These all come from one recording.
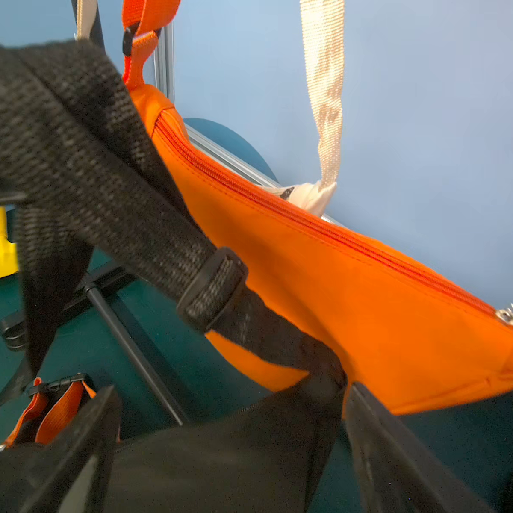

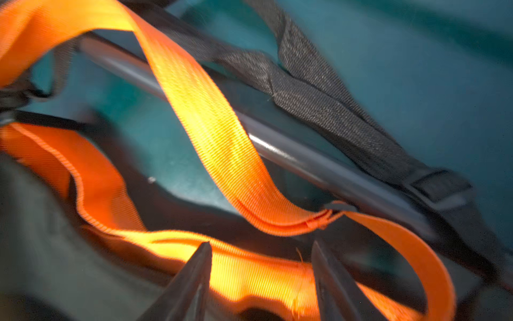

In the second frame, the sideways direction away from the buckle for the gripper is left.
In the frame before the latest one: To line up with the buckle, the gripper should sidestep left.
